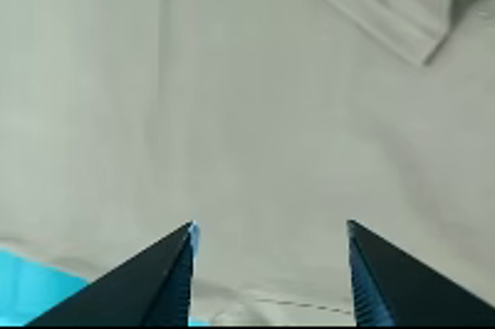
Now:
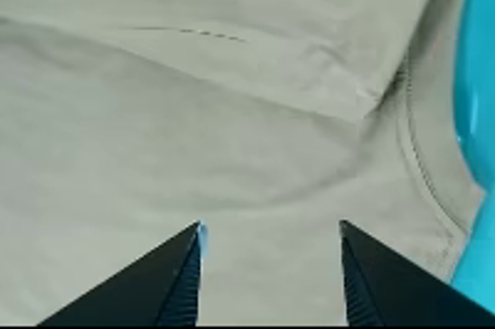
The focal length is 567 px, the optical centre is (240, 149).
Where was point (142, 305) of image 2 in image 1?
on the gripper
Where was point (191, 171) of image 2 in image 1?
hidden
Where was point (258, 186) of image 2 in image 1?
hidden
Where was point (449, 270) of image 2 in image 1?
out of view
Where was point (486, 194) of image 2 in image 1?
out of view
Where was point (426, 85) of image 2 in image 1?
out of view
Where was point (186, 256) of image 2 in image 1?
on the gripper
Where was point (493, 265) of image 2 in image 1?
out of view
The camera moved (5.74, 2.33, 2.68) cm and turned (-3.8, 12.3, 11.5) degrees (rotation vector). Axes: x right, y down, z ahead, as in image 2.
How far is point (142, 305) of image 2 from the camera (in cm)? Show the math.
Match in image 1: it moves with the camera, so can't triangulate
Depth by eye ~ 11.3 cm
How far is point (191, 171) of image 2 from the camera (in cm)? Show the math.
Match in image 1: hidden, so can't triangulate
Depth by eye ~ 34.3 cm
